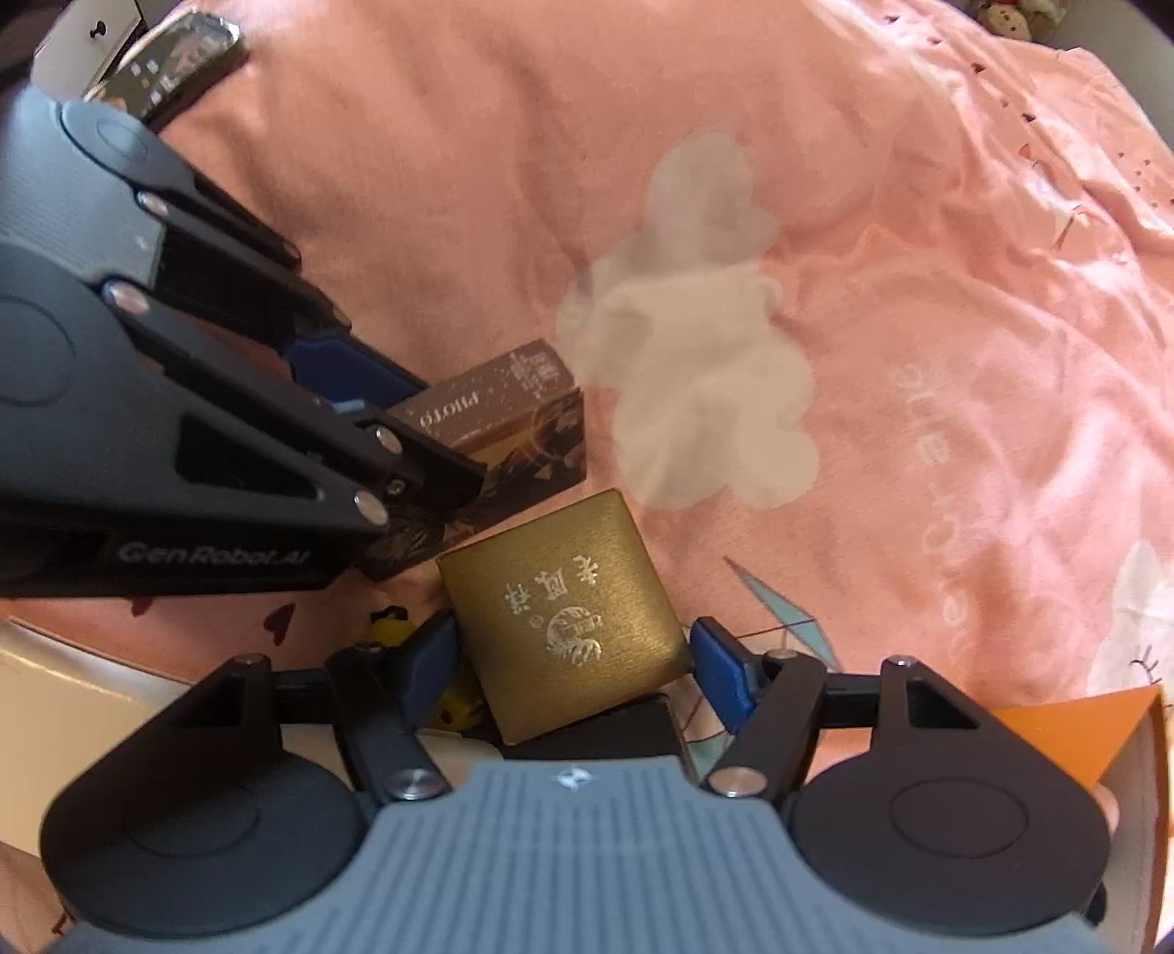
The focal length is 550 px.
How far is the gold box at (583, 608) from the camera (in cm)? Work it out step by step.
Real size ≈ 5.2 cm
Edges: (467, 655), (658, 579)
Size in the image = √((658 - 467)² + (655 - 579)²) = 206 px
Distance = focal length × real size / size in the image = 550 × 5.2 / 206 = 13.9 cm
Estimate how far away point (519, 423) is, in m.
0.152
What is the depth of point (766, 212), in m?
0.196
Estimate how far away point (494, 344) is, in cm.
18.1
